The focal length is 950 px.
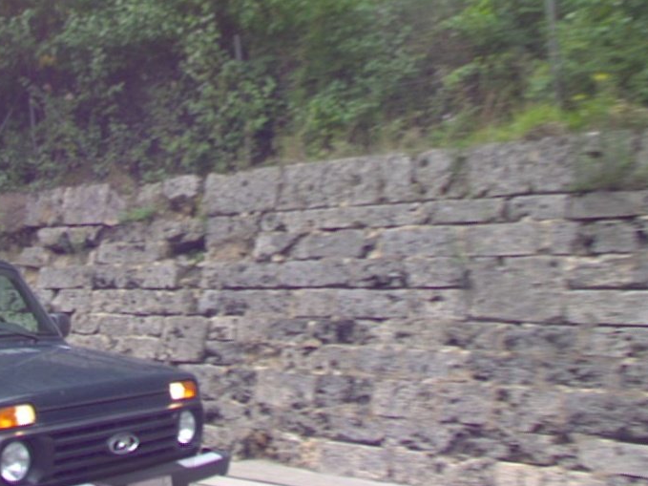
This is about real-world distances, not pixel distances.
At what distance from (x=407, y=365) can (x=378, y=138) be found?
196 centimetres

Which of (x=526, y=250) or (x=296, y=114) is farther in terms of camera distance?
(x=296, y=114)

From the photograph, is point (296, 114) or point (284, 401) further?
point (296, 114)

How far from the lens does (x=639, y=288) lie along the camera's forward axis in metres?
5.88

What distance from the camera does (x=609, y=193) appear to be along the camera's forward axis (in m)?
6.11

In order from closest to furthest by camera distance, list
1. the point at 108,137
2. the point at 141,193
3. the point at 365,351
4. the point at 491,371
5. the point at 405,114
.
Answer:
the point at 491,371 < the point at 365,351 < the point at 405,114 < the point at 141,193 < the point at 108,137

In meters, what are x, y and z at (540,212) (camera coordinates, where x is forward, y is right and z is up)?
(6.30, 1.31, 0.18)

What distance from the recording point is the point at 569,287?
6095 millimetres

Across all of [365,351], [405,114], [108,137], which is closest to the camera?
[365,351]

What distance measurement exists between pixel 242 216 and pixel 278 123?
113cm

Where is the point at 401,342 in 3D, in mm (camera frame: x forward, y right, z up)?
(6592, 498, -648)

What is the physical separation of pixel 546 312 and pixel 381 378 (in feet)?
3.74

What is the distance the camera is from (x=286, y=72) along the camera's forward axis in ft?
26.0

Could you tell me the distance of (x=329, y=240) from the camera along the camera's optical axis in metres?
7.01

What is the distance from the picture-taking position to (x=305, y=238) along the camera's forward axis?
7152 millimetres

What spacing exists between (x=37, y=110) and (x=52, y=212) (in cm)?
152

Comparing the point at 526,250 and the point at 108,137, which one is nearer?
the point at 526,250

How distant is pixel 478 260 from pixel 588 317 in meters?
0.75

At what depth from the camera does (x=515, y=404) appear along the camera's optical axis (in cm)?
605

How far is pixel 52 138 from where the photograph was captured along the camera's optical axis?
30.5 ft

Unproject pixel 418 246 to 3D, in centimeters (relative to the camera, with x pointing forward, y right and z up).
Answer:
(668, 61, -3)

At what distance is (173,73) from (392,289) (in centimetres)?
314

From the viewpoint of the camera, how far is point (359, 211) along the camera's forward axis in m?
6.97
